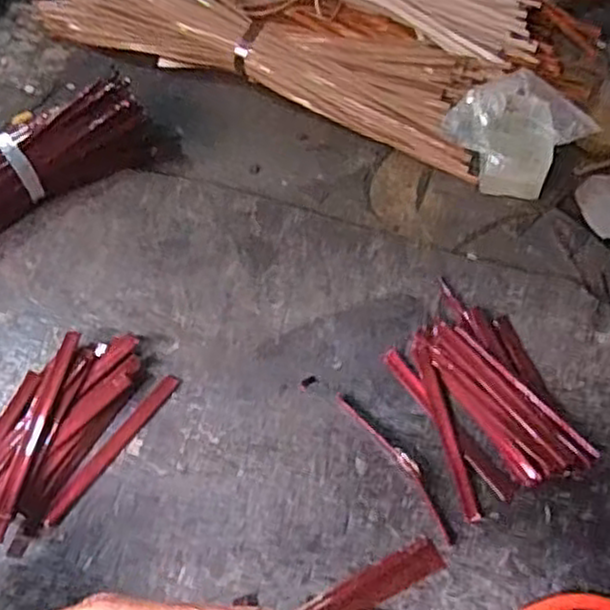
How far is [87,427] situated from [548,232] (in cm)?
45.7

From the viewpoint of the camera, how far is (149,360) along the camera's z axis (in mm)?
617

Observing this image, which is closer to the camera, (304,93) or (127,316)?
(127,316)

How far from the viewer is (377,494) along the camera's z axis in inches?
22.55

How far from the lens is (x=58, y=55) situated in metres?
0.86

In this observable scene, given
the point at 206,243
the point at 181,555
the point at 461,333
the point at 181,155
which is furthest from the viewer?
the point at 181,155

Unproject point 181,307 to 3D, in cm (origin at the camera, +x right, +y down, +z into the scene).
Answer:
(-10.8, 0.2, 64.9)

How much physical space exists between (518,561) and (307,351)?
226 millimetres

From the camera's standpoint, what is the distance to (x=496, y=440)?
58.5cm

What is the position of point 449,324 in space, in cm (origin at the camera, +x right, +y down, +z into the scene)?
(11.9, 1.6, 62.0)

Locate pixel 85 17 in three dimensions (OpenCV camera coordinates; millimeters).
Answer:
(-256, -335, 848)

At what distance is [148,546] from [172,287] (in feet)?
0.72

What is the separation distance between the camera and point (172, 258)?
0.67m

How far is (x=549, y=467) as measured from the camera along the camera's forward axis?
0.57 m

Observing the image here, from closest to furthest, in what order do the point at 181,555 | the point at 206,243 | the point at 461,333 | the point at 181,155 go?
the point at 181,555 < the point at 461,333 < the point at 206,243 < the point at 181,155

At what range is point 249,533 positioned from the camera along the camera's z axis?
0.56 meters

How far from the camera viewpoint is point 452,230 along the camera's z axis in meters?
0.71

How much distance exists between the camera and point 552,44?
85.2 centimetres

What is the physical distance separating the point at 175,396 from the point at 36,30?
52.7cm

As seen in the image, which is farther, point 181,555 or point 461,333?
point 461,333

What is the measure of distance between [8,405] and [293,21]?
0.52m

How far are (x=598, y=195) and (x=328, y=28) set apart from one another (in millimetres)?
347

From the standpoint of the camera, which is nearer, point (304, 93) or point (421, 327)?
point (421, 327)
